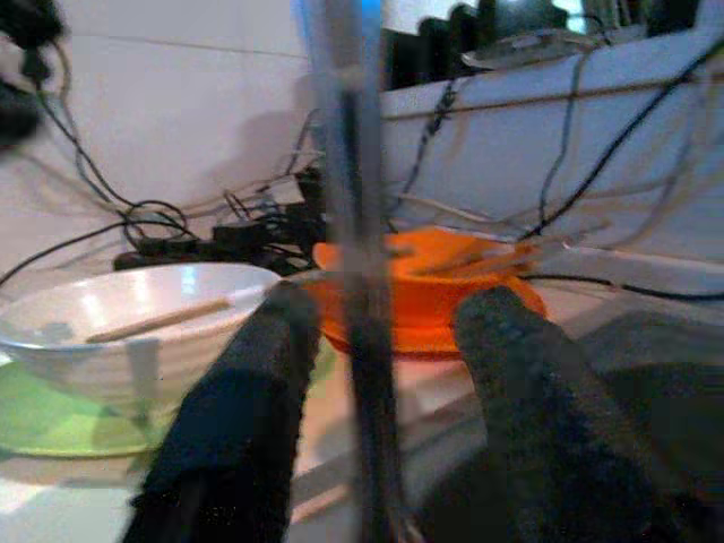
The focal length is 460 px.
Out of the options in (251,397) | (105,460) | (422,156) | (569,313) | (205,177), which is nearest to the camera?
(251,397)

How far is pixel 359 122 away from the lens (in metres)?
0.064

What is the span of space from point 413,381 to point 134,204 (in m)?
0.578

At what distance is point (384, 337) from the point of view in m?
0.075

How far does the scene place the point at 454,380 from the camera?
0.305m

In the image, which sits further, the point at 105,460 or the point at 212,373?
the point at 105,460

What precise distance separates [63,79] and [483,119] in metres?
0.564

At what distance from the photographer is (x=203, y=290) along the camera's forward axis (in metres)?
0.325

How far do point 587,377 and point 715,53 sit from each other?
15.78 inches

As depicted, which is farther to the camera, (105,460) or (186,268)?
(186,268)

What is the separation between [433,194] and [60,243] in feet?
1.765

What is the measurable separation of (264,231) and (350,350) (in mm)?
522

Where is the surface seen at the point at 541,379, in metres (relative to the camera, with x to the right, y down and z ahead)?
(0.028, 0.017, 0.069)

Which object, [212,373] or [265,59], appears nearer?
[212,373]

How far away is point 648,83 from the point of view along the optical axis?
40.0 cm

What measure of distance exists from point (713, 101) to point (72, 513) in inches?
19.94

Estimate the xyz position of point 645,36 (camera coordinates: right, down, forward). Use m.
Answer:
(0.283, -0.229, 0.447)

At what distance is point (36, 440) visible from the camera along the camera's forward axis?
0.734ft

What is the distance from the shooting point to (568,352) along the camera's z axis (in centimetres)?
7.4

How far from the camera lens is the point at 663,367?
32.0 centimetres

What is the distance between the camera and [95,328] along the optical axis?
12.05 inches

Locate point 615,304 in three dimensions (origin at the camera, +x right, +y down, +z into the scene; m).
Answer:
(0.236, 0.034, 0.417)

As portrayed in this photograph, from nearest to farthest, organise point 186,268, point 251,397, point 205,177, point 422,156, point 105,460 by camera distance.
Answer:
point 251,397 → point 105,460 → point 186,268 → point 422,156 → point 205,177
